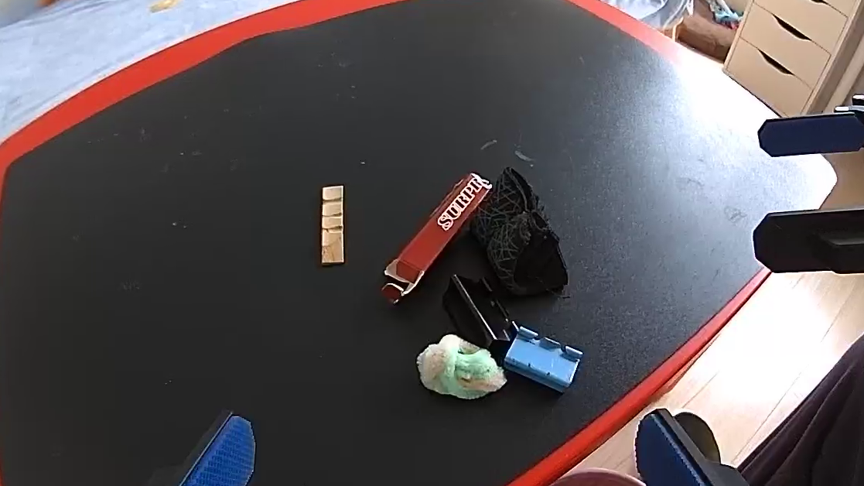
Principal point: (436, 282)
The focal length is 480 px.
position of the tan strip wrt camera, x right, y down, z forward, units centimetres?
-6.4, -3.5, 26.1

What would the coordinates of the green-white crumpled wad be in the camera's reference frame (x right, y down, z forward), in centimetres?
0.7, 3.5, 20.3

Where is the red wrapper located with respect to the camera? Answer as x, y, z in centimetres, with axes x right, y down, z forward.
-0.5, -2.6, 24.5

